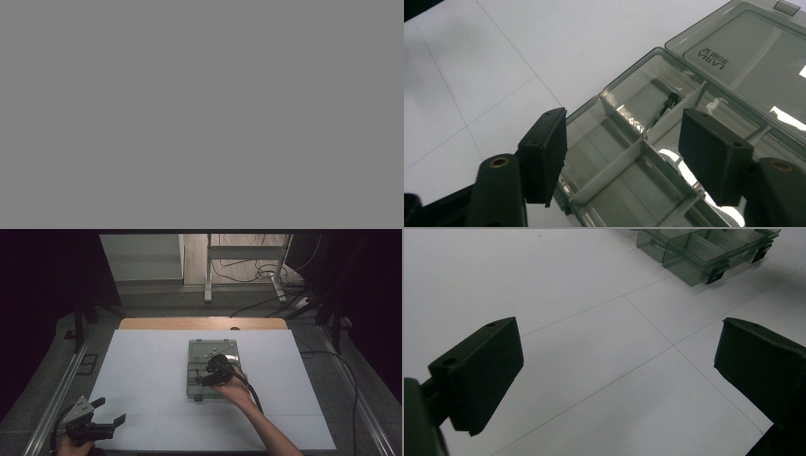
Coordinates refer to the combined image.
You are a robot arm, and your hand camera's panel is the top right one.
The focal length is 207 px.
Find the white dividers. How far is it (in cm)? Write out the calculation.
Position in the image: (608, 172)
Edges: (574, 204), (640, 146)
Size in the image = √((640 − 574)² + (204 − 146)²) = 88 px
Real size ≈ 6.1 cm
Distance = focal length × real size ÷ size in the image = 207 × 6.1 ÷ 88 = 14.3 cm
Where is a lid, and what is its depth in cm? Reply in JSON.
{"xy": [756, 52], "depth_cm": 19.6}
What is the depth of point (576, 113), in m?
0.16
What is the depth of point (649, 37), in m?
0.23
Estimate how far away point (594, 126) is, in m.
0.19
